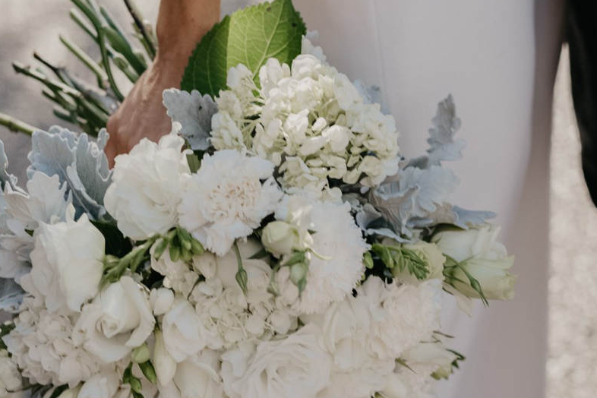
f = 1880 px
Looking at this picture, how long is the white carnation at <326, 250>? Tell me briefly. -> About 0.07 m.
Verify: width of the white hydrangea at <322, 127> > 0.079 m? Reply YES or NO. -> YES
